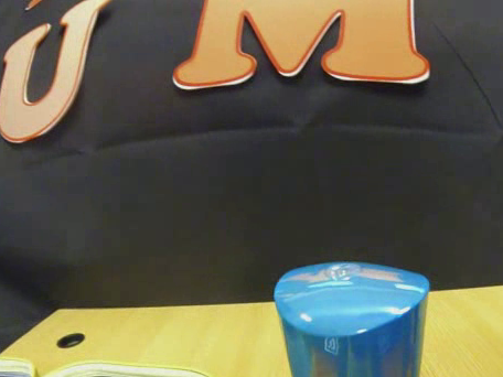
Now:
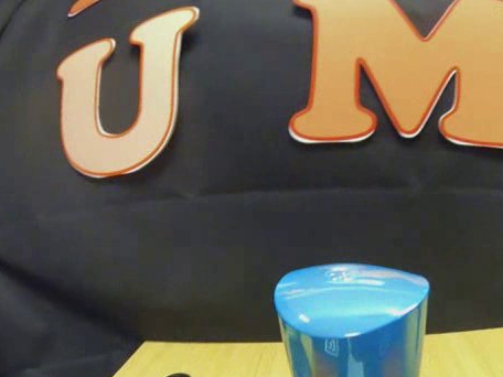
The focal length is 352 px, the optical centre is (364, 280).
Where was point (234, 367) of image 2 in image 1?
[127, 327]
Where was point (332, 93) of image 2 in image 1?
[215, 43]
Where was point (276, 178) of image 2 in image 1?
[161, 126]
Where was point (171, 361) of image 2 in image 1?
[74, 323]
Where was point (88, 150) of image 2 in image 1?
[13, 119]
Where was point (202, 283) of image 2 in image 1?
[98, 240]
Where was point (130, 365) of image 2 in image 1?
[38, 329]
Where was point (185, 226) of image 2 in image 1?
[84, 182]
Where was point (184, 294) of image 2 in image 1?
[84, 253]
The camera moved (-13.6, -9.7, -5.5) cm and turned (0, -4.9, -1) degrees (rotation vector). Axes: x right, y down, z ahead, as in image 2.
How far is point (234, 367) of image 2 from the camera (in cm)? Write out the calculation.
Match in image 1: (127, 327)
Lens distortion: too large to triangulate
Depth by eye: about 60.3 cm
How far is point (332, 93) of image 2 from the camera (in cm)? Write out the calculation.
Match in image 1: (215, 43)
Lens distortion: too large to triangulate
Depth by eye: about 46.0 cm
